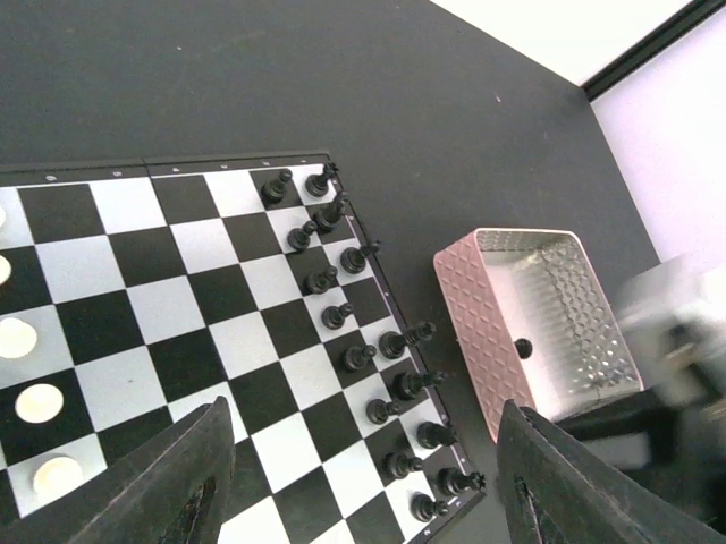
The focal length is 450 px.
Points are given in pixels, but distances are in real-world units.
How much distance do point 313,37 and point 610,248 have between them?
47.4cm

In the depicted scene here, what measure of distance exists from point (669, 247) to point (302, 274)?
0.704m

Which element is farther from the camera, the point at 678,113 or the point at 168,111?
the point at 678,113

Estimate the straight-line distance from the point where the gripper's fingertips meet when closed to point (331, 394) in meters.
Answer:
0.178

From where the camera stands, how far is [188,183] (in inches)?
10.66

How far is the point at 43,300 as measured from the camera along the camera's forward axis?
20.5 centimetres

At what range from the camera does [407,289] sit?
36.2 cm

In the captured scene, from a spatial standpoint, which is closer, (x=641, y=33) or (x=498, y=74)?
(x=498, y=74)

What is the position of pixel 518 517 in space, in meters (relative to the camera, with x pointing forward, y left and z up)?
(0.083, -0.029, -0.045)

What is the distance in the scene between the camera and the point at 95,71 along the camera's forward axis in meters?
0.282

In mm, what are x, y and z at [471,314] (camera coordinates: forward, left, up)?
(360, -86, -32)

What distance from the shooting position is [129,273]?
0.758 feet

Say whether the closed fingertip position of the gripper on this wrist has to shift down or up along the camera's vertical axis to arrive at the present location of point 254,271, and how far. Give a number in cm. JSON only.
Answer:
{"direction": "up", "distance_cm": 3.5}

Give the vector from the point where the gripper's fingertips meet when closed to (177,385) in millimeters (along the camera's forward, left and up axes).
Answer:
(127, 95, -23)

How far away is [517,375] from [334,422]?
147 mm

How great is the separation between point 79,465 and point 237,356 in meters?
0.085

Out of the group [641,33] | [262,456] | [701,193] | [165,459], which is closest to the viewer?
[165,459]

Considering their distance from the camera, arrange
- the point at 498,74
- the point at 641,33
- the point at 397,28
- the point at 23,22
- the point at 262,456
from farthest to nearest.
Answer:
the point at 641,33 → the point at 498,74 → the point at 397,28 → the point at 23,22 → the point at 262,456

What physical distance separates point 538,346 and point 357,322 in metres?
0.219

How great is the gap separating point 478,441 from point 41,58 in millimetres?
390

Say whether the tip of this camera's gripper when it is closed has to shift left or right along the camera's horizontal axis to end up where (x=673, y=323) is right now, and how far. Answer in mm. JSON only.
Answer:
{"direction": "right", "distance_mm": 103}

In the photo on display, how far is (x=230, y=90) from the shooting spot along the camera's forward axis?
339 mm

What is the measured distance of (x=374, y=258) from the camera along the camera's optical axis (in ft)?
1.092

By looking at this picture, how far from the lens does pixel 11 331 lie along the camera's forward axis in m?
0.188

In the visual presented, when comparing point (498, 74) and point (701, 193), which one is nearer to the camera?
point (498, 74)

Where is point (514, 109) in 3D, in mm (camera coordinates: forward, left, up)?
(613, -208, 230)

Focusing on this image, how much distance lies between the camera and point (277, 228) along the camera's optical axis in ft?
0.964
